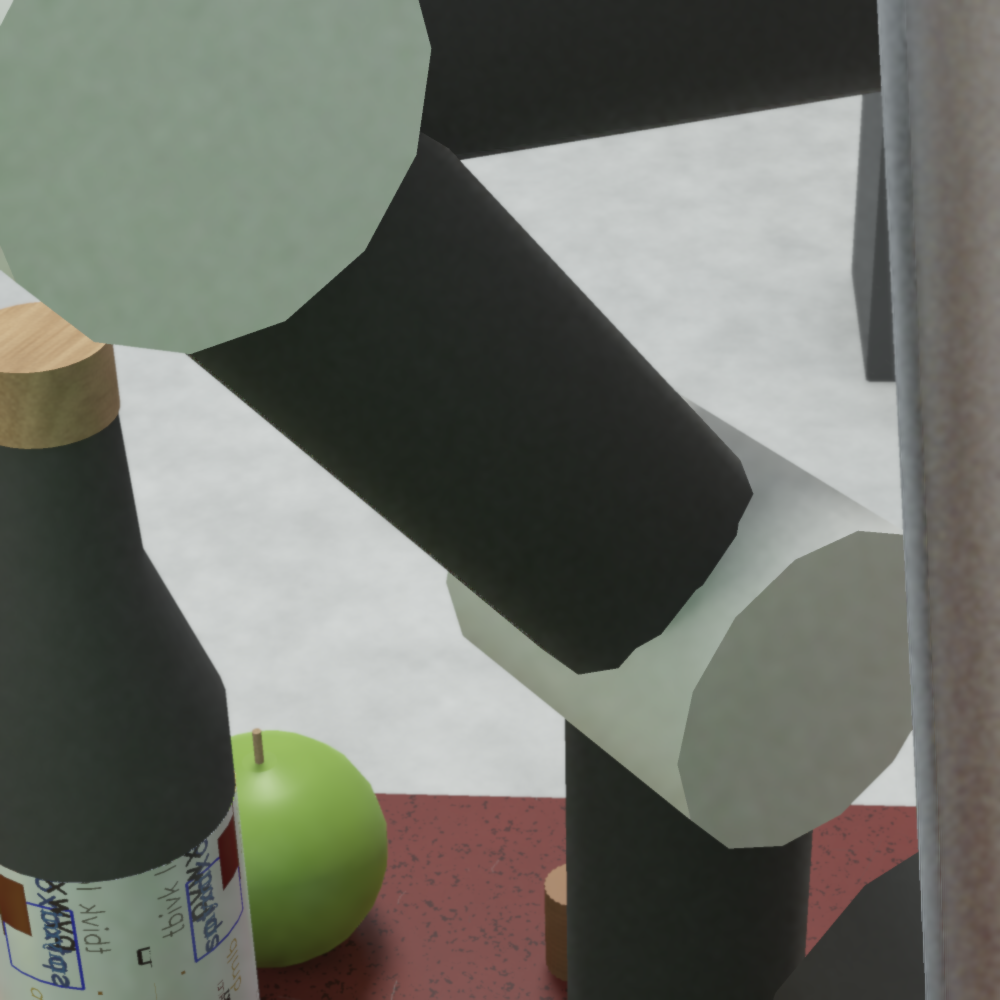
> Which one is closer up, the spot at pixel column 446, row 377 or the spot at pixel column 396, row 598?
The spot at pixel column 446, row 377
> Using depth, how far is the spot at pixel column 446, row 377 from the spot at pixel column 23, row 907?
0.21 m
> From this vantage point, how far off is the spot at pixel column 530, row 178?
2.63 m
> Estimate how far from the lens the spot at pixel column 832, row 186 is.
2.59 m
